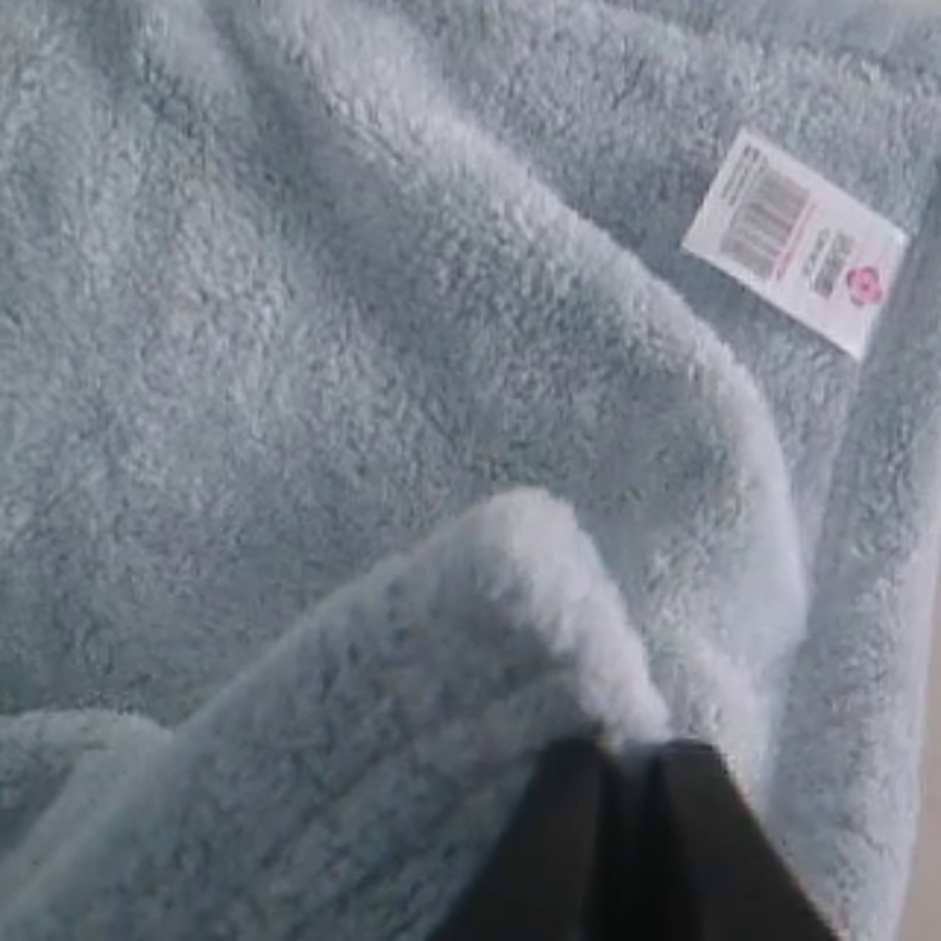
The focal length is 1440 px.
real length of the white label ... 46 millimeters.
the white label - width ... 30 millimeters.
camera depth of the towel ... 299 millimeters.
